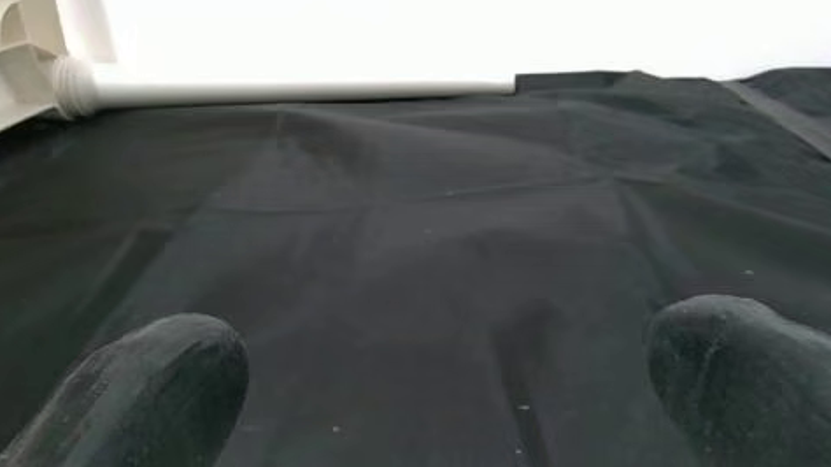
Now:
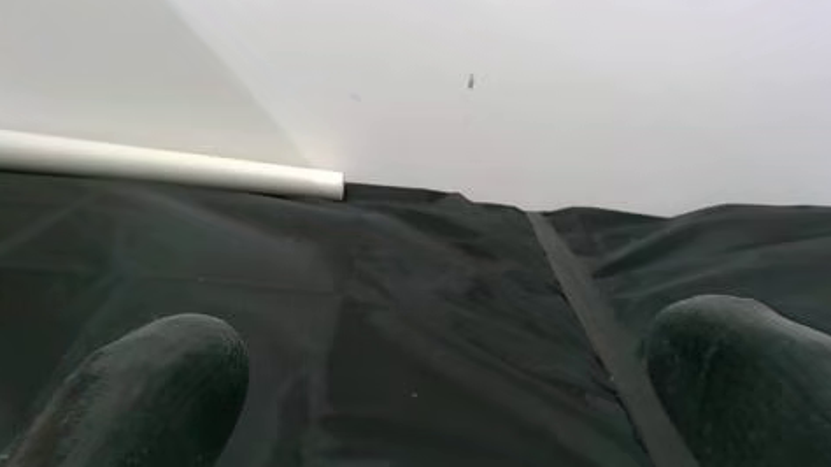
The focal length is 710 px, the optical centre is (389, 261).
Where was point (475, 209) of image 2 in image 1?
[668, 85]
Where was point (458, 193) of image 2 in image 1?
[639, 71]
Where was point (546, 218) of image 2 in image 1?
[747, 85]
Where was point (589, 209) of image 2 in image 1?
[790, 70]
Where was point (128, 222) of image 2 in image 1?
[320, 136]
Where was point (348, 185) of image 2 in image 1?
[518, 77]
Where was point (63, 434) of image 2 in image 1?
on the gripper
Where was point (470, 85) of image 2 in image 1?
out of view
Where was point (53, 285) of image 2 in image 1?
[286, 203]
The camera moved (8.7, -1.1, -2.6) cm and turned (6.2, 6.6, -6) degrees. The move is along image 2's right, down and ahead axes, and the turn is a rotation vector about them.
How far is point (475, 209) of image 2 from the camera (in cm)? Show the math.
Same point in image 1: (668, 85)
Lens distortion: small
Corrected for the turn = (668, 85) rotated by (-6.2, -6.6, 6) degrees = (585, 194)
Shift in x = 585 - 475 = 110 px
Pixels from centre = 585 - 389 = 196 px
Depth = (focal length * move right - pixels from centre * move ahead) / shift = (710 * 8.7 - 196 * (-2.6)) / 110 = (6177 - (-509.6)) / 110 = 6686.6 / 110 = 60.8 cm
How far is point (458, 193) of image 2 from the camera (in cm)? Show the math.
Same point in image 1: (639, 71)
Lens distortion: small
Corrected for the turn = (639, 71) rotated by (-6.2, -6.6, 6) degrees = (560, 178)
Shift in x = 560 - 458 = 102 px
Pixels from centre = 560 - 389 = 171 px
Depth = (focal length * move right - pixels from centre * move ahead) / shift = (710 * 8.7 - 171 * (-2.6)) / 102 = (6177 - (-444.6)) / 102 = 6621.6 / 102 = 64.9 cm
